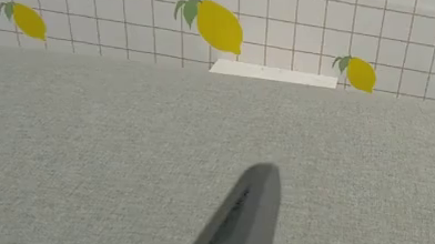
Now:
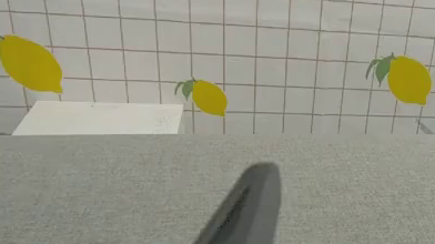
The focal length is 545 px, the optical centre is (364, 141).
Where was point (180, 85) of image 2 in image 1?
[337, 60]
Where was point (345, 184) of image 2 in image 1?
out of view
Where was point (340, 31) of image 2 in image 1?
out of view
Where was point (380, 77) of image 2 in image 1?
out of view
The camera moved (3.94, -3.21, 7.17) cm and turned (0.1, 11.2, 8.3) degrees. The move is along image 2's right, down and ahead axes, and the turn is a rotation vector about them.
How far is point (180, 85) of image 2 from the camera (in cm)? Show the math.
Same point in image 1: (337, 60)
Lens distortion: small
Corrected for the turn = (337, 60) rotated by (-0.1, -11.2, -8.3) degrees = (216, 71)
Shift in x = 216 - 180 = 36 px
Pixels from centre = 216 - 364 = -148 px
Depth = (focal length * move right - pixels from centre * move ahead) / shift = (545 * 3.94 - (-148) * 7.17) / 36 = (2147.3 - (-1061.16)) / 36 = 3208.46 / 36 = 89.1 cm
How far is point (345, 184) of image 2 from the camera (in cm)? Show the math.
Same point in image 1: out of view, so can't triangulate
Depth by eye: about 35.3 cm
